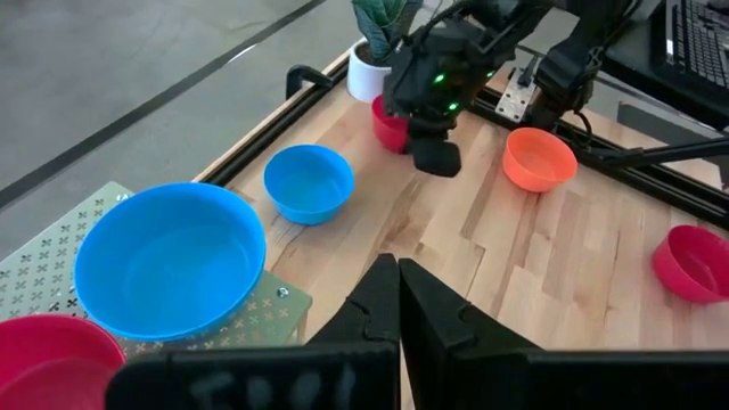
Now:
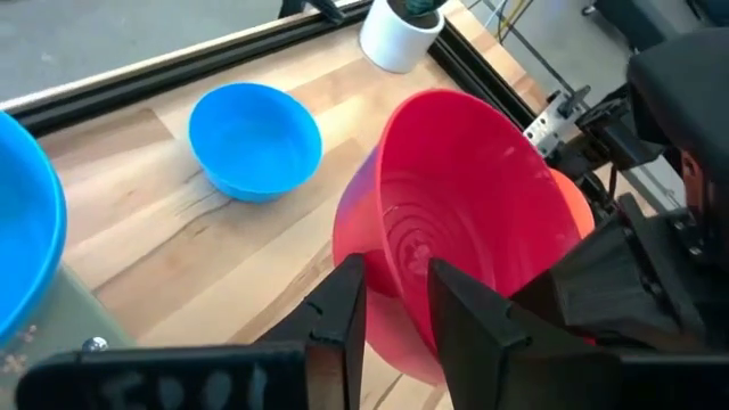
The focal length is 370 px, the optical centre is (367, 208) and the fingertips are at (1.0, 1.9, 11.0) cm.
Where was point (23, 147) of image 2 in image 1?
[224, 197]
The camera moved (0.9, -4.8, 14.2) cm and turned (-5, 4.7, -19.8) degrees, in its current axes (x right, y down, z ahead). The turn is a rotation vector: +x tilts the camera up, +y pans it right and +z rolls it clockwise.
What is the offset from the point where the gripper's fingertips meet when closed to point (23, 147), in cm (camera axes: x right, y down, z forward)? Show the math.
Match in image 1: (224, 197)
Lens distortion: small
Without the rotation = (224, 197) rotated by (5, -4.7, 19.8) degrees = (205, 109)
Shift in x = 205 - 23 = 182 px
Pixels from centre = 205 - 367 = -162 px
Depth = (focal length * move right - pixels from centre * move ahead) / shift = (370 * 0.9 - (-162) * 14.2) / 182 = (333 - (-2300.4)) / 182 = 2633.4 / 182 = 14.5 cm
Right of the camera ≈ -13.7 cm
Down from the camera ≈ -2.4 cm
Offset = (right, down, depth) - fingertips = (-13.7, -2.4, 14.5) - (1.0, 1.9, 11.0) = (-14.7, -4.3, 3.5) cm
Between the fingers? no
